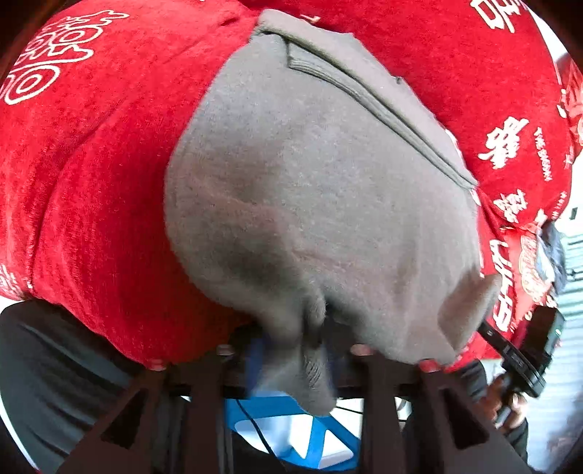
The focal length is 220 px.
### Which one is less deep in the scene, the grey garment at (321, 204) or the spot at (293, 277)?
The spot at (293, 277) is closer to the camera.

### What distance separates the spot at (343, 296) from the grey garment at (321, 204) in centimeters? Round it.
Best guess: 6cm.

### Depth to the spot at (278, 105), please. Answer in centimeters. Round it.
Looks like 15cm.

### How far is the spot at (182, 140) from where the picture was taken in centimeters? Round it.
It's 12cm away.

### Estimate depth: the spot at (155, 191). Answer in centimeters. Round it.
I'd say 11cm.

